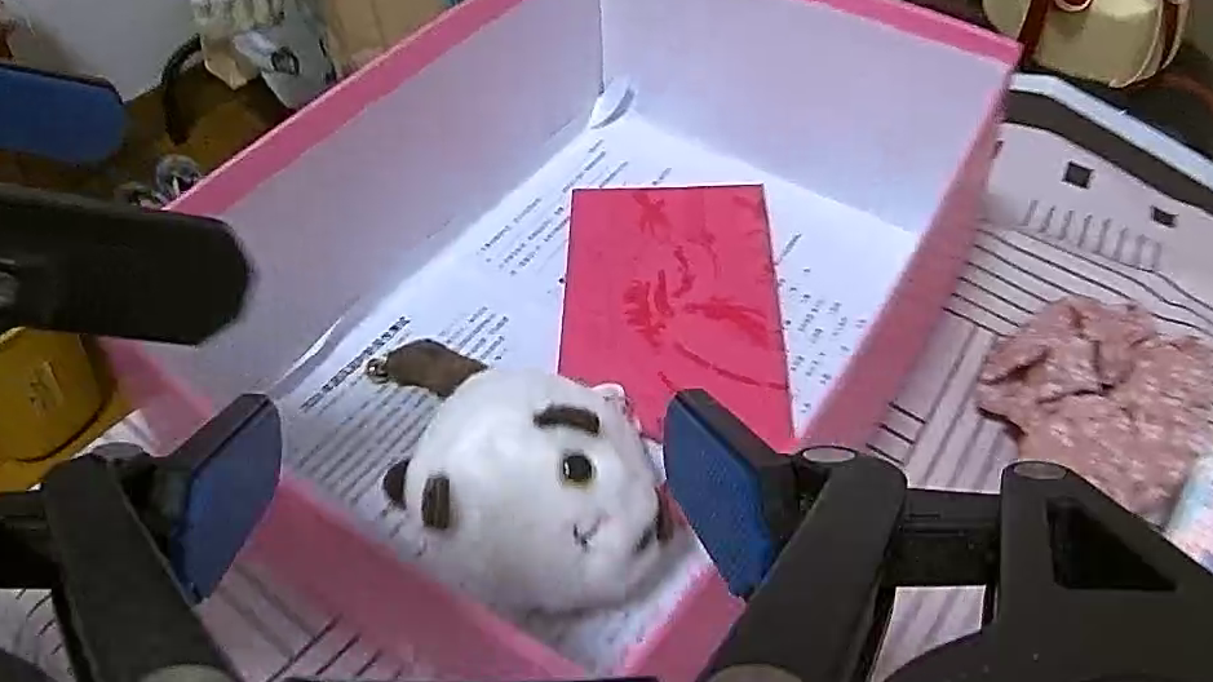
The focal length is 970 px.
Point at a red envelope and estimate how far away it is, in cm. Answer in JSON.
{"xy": [667, 291], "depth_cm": 39.7}
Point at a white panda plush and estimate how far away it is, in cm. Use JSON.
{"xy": [550, 496], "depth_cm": 25.5}
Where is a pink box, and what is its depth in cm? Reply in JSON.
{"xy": [377, 91], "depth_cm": 36.6}
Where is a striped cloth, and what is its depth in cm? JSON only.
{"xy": [1189, 230], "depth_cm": 39.5}
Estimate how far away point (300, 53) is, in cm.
139.9
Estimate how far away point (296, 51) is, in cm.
139.7
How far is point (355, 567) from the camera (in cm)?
23.3
